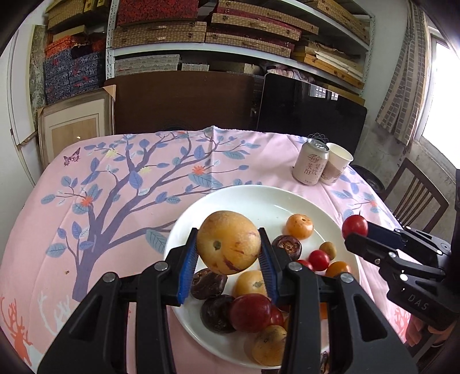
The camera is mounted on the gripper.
Dragging both straight at the camera, does the paper cup seen at (341, 157) reach it before the fruit seen at (227, 238)?
Answer:
No
Rejecting the object shown lower in the frame, which of the drink can seen at (312, 160) or the fruit seen at (227, 238) would be chosen?
Answer:
The drink can
Sorting the image centre and the pink printed cloth seen at (101, 212) by x ascending, which comes first, the centre or the object?
Answer:
The object
